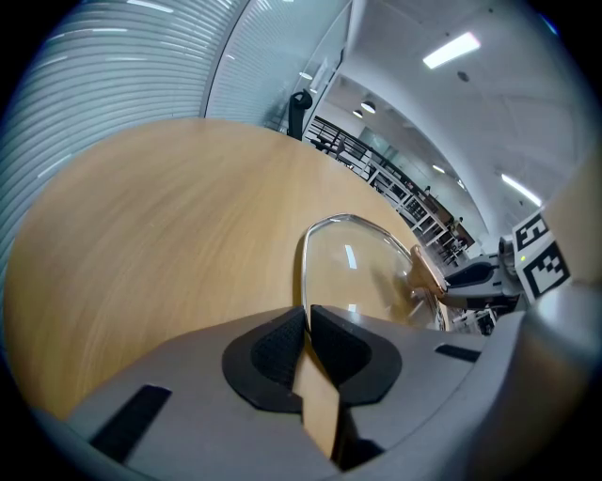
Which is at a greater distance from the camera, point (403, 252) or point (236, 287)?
point (403, 252)
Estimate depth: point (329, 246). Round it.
7 inches
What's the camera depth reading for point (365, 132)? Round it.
133 inches
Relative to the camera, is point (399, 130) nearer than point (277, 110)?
no
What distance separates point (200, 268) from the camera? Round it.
4 inches
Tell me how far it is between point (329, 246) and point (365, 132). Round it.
191 inches
